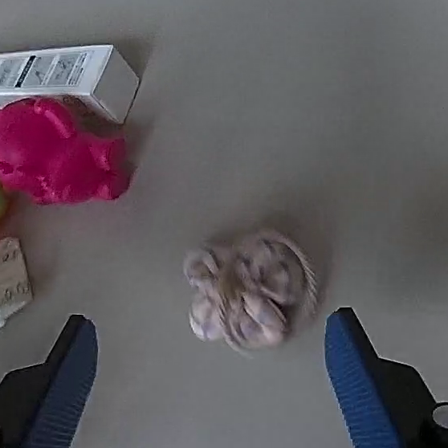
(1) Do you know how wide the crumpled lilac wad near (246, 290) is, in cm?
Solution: 4.3 cm
